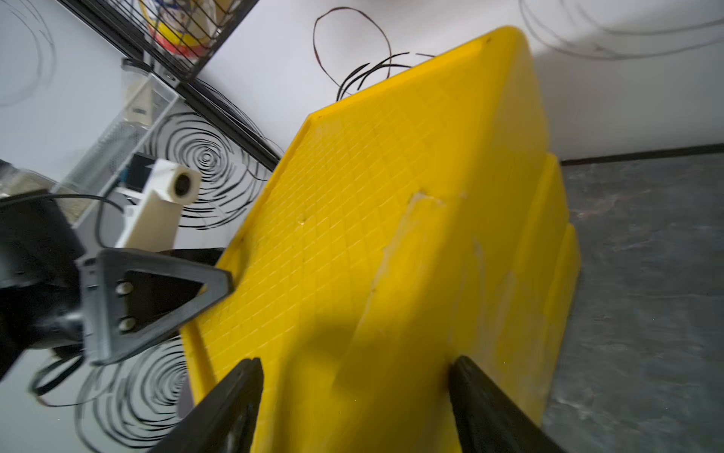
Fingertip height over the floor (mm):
205
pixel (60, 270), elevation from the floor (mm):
290
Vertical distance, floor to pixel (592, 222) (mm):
0
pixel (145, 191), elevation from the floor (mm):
279
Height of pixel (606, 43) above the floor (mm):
101
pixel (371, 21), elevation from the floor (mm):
209
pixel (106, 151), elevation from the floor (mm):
342
